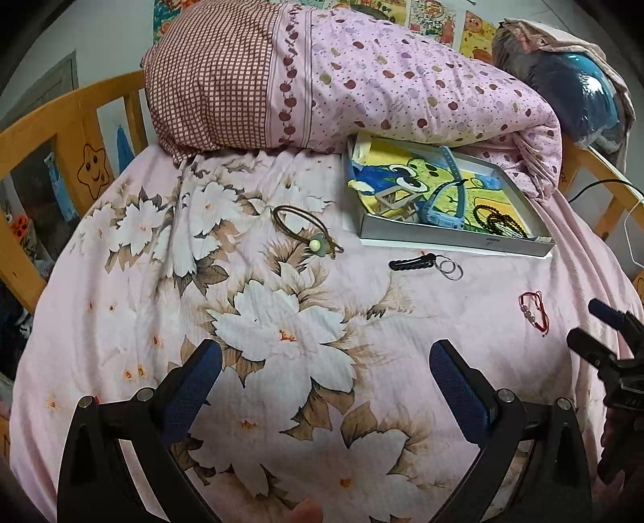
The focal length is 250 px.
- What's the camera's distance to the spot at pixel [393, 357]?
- 0.187 metres
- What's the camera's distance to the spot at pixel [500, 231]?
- 0.313 metres
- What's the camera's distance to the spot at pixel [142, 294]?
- 0.184 metres
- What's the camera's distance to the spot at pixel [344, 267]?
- 0.250 metres
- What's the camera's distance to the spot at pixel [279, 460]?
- 0.129 metres
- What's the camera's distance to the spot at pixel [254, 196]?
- 0.314 metres
